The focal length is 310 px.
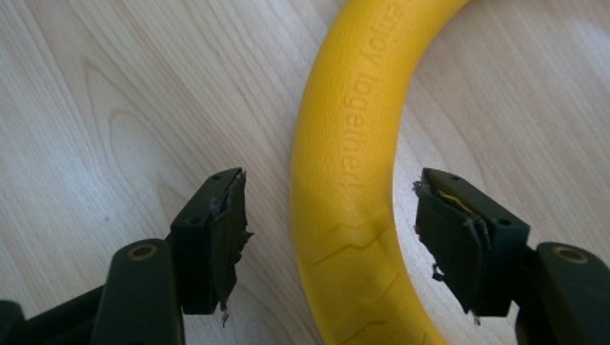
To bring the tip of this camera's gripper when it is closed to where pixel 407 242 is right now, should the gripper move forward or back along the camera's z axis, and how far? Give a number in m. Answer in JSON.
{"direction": "forward", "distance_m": 0.036}

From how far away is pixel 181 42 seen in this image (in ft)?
0.50

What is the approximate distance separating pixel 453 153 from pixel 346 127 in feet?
0.23

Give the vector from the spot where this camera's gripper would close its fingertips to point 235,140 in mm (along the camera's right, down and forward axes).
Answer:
(-42, -22, 38)

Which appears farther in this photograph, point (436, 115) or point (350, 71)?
point (436, 115)

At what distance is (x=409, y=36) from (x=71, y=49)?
15.9cm

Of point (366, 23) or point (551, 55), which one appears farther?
point (551, 55)

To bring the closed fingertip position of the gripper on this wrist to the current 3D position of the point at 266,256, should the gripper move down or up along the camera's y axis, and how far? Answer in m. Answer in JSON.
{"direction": "down", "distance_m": 0.033}

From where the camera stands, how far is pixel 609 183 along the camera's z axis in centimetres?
14.9

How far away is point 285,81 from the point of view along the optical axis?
15.2cm

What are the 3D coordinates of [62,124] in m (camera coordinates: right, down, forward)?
(-0.117, -0.023, 0.150)

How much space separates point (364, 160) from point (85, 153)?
13.3 cm

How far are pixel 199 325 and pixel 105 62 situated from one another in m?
0.14

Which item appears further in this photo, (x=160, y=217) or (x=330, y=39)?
(x=160, y=217)

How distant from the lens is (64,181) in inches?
5.84

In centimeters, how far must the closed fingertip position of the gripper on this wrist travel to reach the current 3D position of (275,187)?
4.3

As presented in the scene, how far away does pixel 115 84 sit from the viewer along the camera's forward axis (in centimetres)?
15.2

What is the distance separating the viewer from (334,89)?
112 millimetres

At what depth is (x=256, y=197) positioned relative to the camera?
0.15 metres

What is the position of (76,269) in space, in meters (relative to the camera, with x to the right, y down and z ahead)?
(-0.107, 0.046, 0.146)

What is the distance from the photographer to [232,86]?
152mm

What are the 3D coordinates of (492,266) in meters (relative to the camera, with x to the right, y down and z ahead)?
(0.041, 0.021, 0.068)

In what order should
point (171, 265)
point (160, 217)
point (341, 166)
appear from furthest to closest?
1. point (160, 217)
2. point (341, 166)
3. point (171, 265)

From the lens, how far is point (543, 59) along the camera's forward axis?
0.15 m

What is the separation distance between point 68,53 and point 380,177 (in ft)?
0.53

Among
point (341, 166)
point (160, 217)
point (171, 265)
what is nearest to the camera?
point (171, 265)
